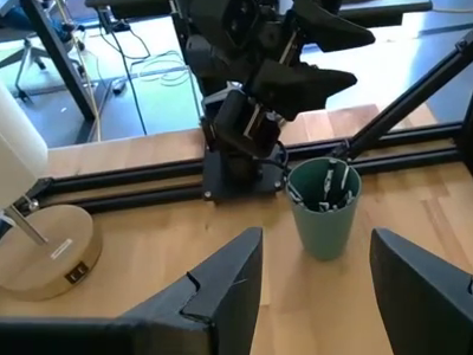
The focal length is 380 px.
The left/right gap between the gripper fingers and the green cup measures 1.5 in to the right.
Looking through the camera, the green cup is about 17.4 in away.
